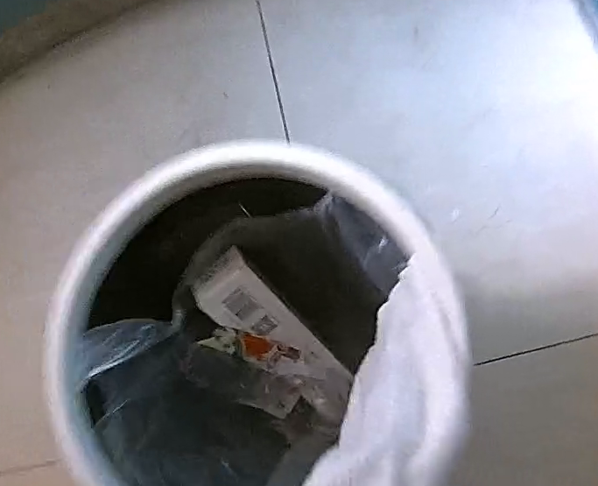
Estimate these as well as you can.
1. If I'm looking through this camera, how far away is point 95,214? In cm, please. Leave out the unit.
59.1
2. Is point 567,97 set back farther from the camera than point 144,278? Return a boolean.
true
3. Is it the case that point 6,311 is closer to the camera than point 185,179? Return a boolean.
false
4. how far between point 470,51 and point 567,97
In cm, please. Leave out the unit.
11.3
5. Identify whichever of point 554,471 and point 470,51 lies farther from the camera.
point 470,51
